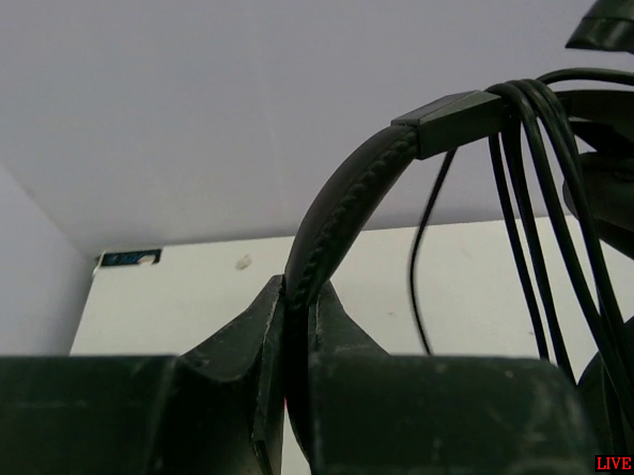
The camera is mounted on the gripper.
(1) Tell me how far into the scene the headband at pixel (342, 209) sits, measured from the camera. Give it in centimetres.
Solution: 10.8 centimeters
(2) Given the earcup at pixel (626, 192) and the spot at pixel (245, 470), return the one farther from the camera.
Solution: the earcup at pixel (626, 192)
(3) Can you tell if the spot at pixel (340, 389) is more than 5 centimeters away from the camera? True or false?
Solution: false
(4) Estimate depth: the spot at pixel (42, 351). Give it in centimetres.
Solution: 63.3 centimeters
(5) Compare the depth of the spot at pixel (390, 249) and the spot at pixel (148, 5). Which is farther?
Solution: the spot at pixel (390, 249)
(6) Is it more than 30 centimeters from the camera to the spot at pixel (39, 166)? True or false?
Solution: true
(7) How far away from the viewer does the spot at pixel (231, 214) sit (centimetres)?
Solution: 72.2 centimeters
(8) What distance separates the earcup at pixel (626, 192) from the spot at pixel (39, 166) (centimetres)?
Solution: 70.1 centimeters
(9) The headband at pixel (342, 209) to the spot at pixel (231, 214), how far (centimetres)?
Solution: 63.4 centimeters
